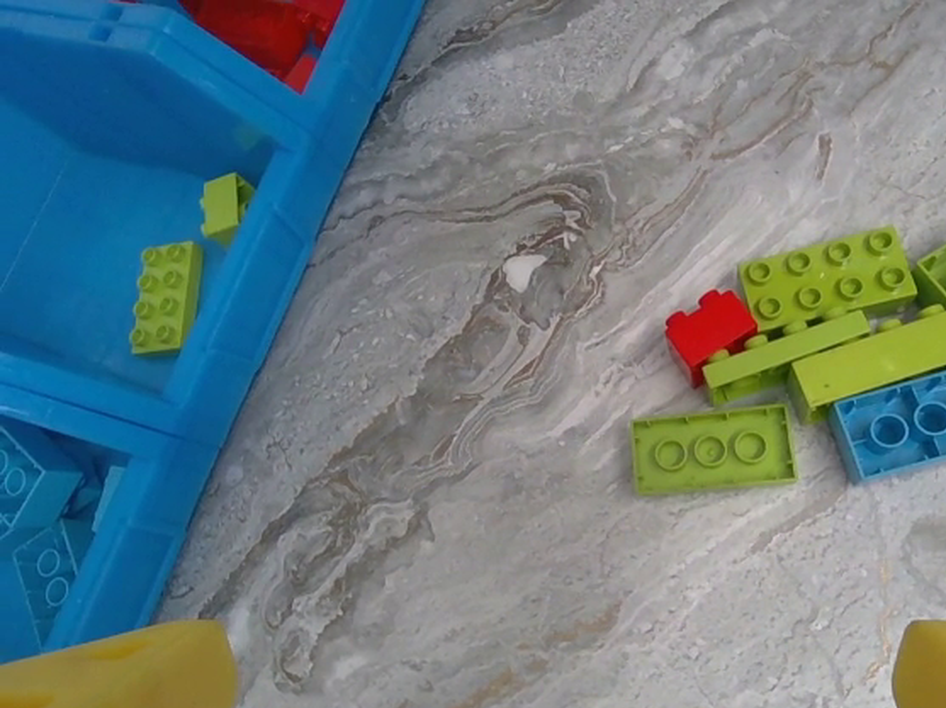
Q: Which direction, left or right, do you sweep the studs-up brick at (858,272) to get it closer to the gripper, as the camera sees it?
A: Left
Q: Suppose two grippers wait at opposite side edges of the image. Which one, right or left, has the shorter reach to the studs-up brick at (858,272)?
A: Right
